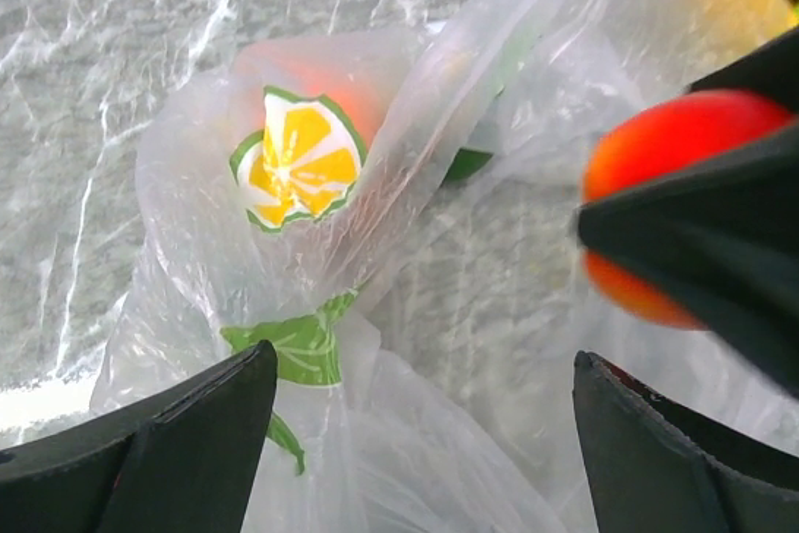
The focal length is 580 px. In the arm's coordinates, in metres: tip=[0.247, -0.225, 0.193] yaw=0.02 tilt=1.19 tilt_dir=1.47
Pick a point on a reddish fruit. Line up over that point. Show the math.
Reddish fruit: at (687, 129)
Where the gripper would land: (340, 413)
Gap right in the image ≈ 0.073 m
Gap up in the image ≈ 0.070 m
Image right, in the arm's axes = (cos(yaw), sin(yaw)) = (cos(0.02), sin(0.02)) = (1.000, 0.020)
Image up, in the arm's axes = (-sin(yaw), cos(yaw)) = (-0.020, 1.000)
Move = gap right × image right + gap up × image up = 0.073 × (1.000, 0.020) + 0.070 × (-0.020, 1.000) = (0.072, 0.071) m
Target = tip + move = (0.247, -0.225) + (0.072, 0.071) = (0.319, -0.154) m
Length of the move = √(0.072² + 0.071²) = 0.101 m
Already lined up (within 0.02 m)? 0.101 ≥ 0.02, so no
